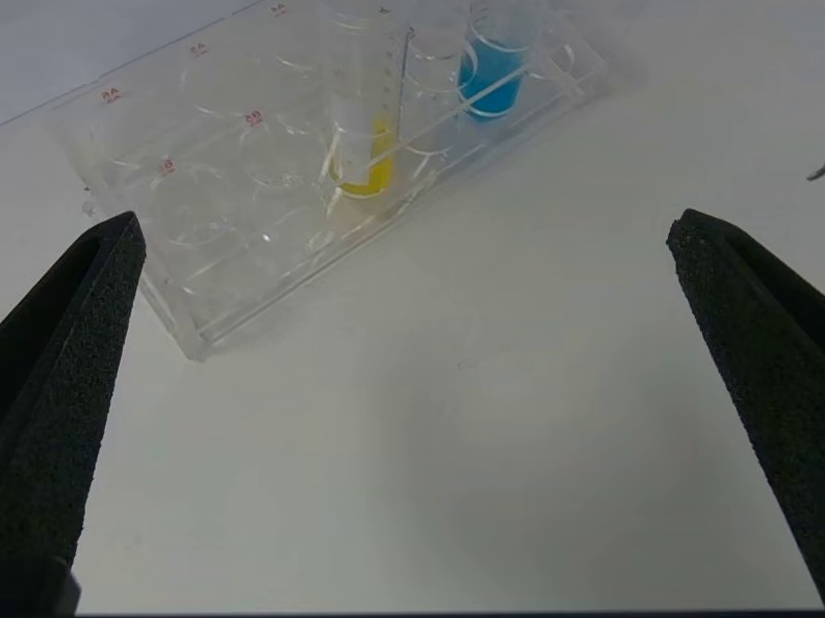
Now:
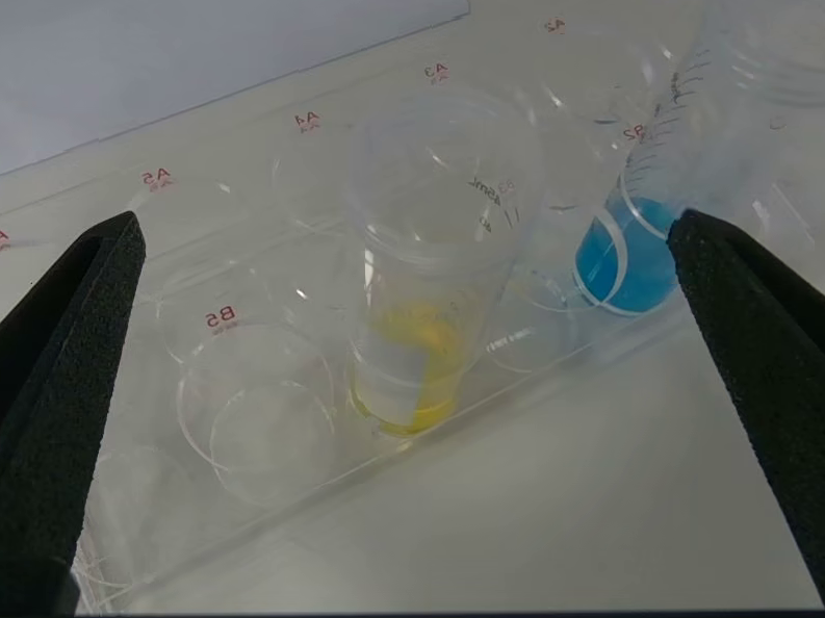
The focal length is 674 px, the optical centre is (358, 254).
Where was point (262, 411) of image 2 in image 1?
[271, 215]
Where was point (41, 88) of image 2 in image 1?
[70, 32]
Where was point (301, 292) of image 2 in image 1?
[281, 141]
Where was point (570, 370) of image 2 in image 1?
[466, 167]
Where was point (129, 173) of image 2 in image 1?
[147, 81]
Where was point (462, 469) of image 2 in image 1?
[406, 233]
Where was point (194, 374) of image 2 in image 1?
[221, 199]
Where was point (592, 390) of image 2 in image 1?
[482, 177]
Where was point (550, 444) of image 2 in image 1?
[460, 212]
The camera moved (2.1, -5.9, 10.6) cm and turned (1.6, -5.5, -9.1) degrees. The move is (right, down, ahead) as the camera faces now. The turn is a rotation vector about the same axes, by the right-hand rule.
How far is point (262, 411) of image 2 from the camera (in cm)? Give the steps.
In image 1: (271, 215)
Lens distortion: small
Without the rotation = (271, 215) rotated by (-1.6, 5.5, 9.1) degrees = (342, 226)
Disparity in y = 226 − 411 = -185 px
Pixels from centre = 226 − 254 = -28 px
Depth = (focal length × move down − pixels from centre × move ahead) / disparity = (674 × (-5.9) − (-28) × 10.6) / (-185) = (-3976.6 − (-296.8)) / (-185) = -3679.8 / (-185) = 19.9 cm
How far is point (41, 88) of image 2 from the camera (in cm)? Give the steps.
In image 1: (70, 32)
Lens distortion: small
Without the rotation = (70, 32) rotated by (-1.6, 5.5, 9.1) degrees = (181, 24)
Disparity in x = 181 − 41 = 140 px
Pixels from centre = 181 − 358 = -177 px
Depth = (focal length × move right − pixels from centre × move ahead) / disparity = (674 × 2.1 − (-177) × 10.6) / 140 = (1415.4 − (-1876.2)) / 140 = 3291.6 / 140 = 23.5 cm
